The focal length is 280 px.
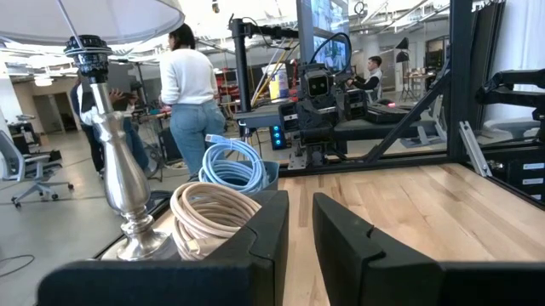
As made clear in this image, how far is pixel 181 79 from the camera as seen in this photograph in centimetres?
162.5

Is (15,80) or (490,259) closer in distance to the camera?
(490,259)

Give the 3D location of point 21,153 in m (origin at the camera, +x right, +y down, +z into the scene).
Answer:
(-4.052, -0.035, 4.365)

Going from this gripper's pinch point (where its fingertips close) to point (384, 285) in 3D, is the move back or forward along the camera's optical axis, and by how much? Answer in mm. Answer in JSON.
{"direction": "back", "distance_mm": 60}

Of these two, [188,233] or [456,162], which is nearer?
[188,233]

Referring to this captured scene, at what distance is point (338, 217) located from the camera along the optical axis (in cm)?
8.2

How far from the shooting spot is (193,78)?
165.3cm

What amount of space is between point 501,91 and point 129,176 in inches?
28.39

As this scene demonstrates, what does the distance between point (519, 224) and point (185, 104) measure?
5.333 feet

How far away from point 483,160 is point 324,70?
34.3cm

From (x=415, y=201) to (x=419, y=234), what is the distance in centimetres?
9.8

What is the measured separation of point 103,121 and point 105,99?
28 millimetres

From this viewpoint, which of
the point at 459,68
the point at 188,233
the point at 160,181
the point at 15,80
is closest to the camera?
the point at 188,233

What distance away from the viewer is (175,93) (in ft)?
5.37

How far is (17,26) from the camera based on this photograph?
1.030ft

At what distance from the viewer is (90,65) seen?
1.091 feet

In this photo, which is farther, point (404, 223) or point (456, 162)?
point (456, 162)

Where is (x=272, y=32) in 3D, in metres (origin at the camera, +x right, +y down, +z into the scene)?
(-0.007, -0.395, 0.882)

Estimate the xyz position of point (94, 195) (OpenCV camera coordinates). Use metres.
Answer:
(-2.304, 0.517, 3.500)

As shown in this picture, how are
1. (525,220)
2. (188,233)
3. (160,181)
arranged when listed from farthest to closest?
(160,181) > (525,220) > (188,233)

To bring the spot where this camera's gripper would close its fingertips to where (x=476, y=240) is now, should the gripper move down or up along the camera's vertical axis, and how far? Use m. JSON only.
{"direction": "down", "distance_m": 0.092}

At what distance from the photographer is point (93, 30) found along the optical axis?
337 millimetres

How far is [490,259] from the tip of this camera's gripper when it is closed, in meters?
0.34

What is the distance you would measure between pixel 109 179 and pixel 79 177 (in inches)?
196.77

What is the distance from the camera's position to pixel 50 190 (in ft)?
12.20

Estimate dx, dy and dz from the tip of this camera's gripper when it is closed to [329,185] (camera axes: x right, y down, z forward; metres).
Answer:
(0.108, 0.046, 0.483)

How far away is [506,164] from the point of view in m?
0.48
